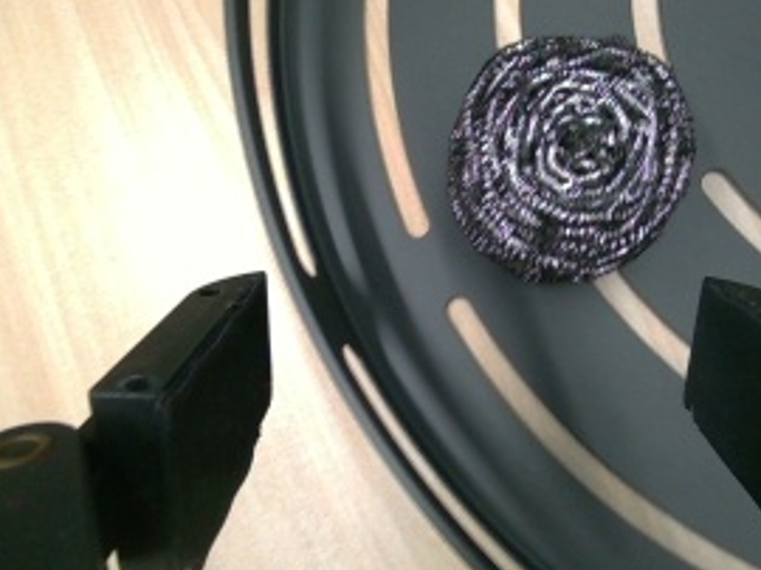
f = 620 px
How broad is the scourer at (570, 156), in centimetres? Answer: Roughly 5.6cm.
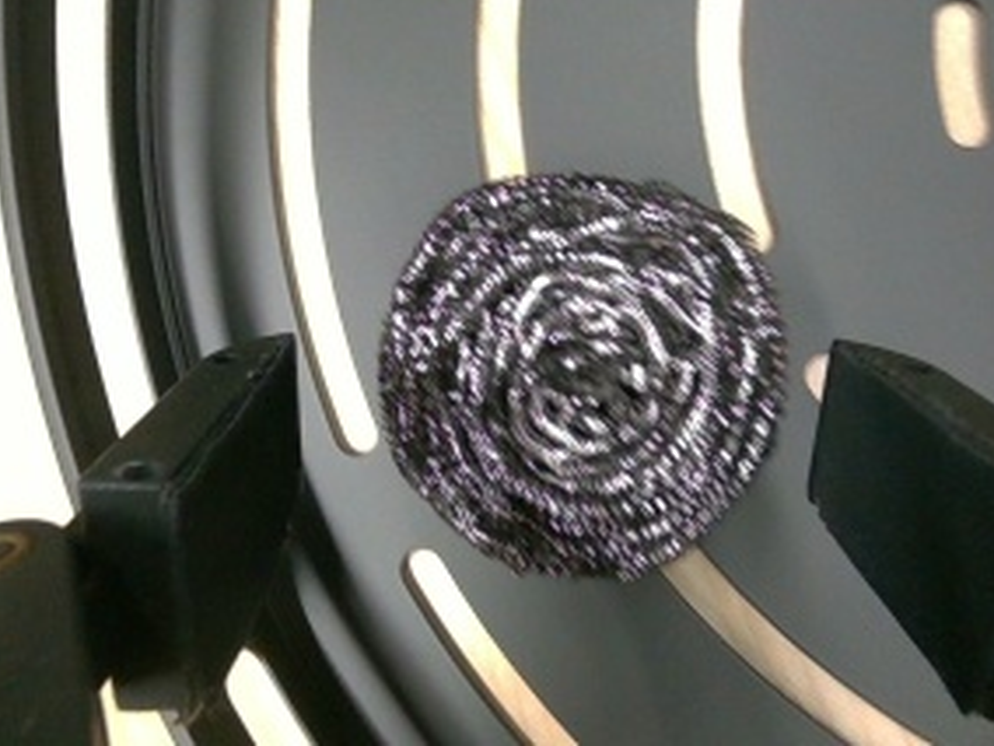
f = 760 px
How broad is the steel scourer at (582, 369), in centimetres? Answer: Roughly 5.7cm.
